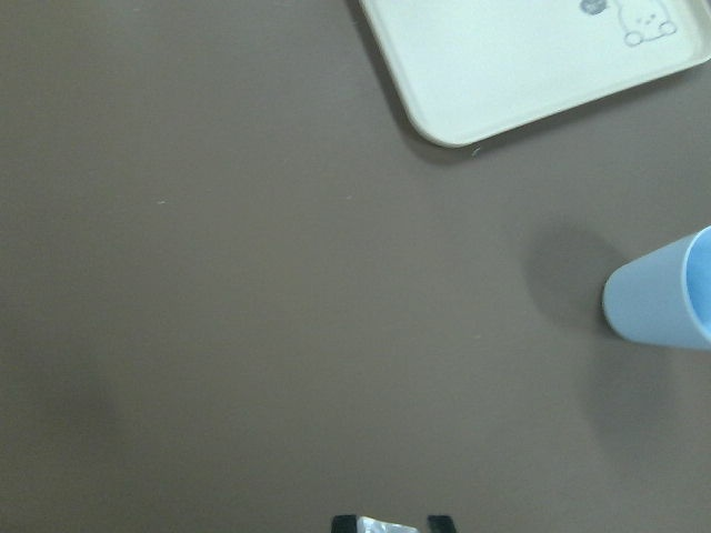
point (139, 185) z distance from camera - 323 millimeters
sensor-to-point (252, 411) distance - 312 millimeters
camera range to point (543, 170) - 390 millimeters
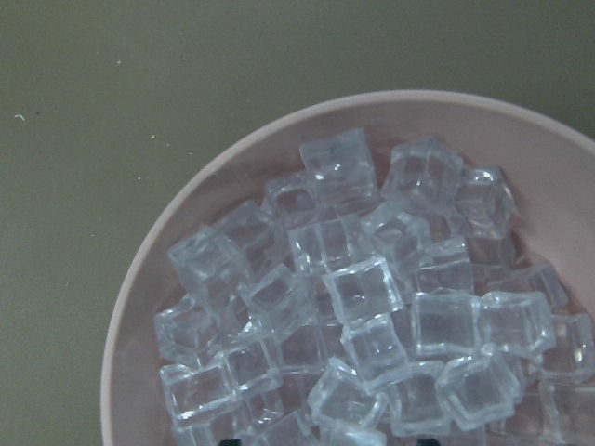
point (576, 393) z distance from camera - 167 millimeters
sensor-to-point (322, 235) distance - 171 millimeters
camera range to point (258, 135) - 143 millimeters
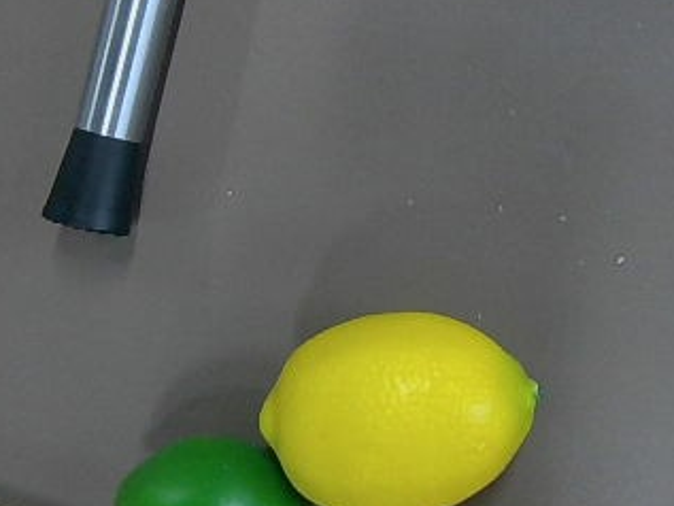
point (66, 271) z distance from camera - 390 millimeters
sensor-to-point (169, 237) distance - 380 millimeters
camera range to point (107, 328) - 388 millimeters
